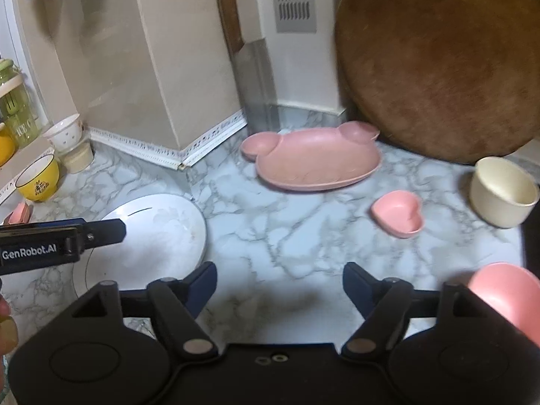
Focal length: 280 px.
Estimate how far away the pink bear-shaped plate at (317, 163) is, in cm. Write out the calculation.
Real size ≈ 19.8 cm
Edges: (255, 166), (380, 151)
Size in pixels = sqrt((380 - 255)^2 + (166 - 151)^2) = 126 px
Depth = focal length * real size / size in pixels = 280 * 19.8 / 126 = 44.0 cm
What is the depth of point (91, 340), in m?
0.049
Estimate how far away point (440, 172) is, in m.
0.409
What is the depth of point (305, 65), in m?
0.452
